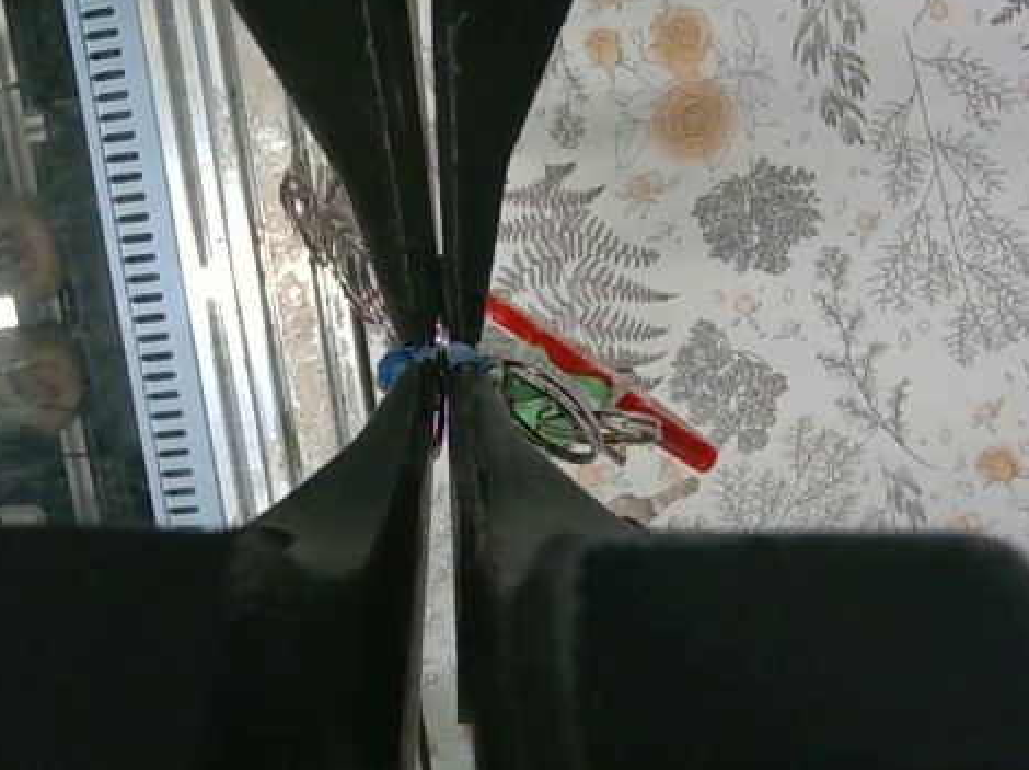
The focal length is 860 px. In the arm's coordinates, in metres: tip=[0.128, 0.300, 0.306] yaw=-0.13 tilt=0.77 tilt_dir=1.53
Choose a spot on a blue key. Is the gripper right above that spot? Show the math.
Blue key: pixel (399, 366)
Going straight down, the gripper lands at: (502, 237)
Offset right in the picture ≈ -0.005 m
Offset up in the picture ≈ 0.003 m
Picture right, in the arm's axes = (cos(yaw), sin(yaw)) = (cos(-0.13), sin(-0.13)) = (0.992, -0.130)
Picture up, in the arm's axes = (-sin(yaw), cos(yaw)) = (0.130, 0.992)
Move = offset right · picture right + offset up · picture up = -0.005 · (0.992, -0.130) + 0.003 · (0.130, 0.992) = (-0.005, 0.004) m
Target = tip + move = (0.128, 0.300) + (-0.005, 0.004) = (0.123, 0.304) m
Distance to move = √((-0.005)² + 0.004²) = 0.006 m
Lined up (within 0.02 m)? 0.006 < 0.02, so yes
